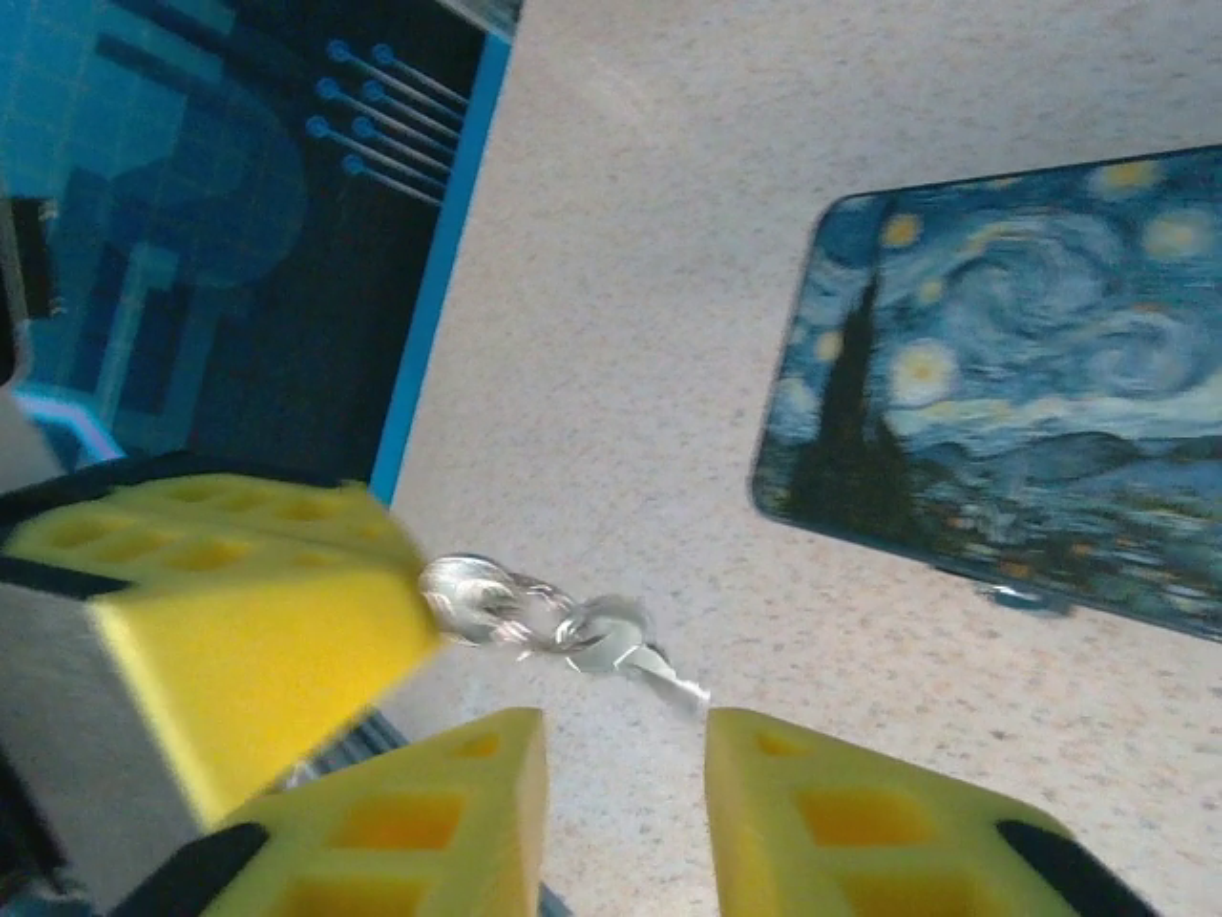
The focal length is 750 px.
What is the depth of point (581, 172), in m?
0.57
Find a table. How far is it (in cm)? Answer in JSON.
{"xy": [631, 230], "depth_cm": 51.1}
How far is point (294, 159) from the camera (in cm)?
68.3
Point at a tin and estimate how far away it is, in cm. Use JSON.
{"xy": [1012, 383], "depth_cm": 22.6}
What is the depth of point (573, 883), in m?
0.43
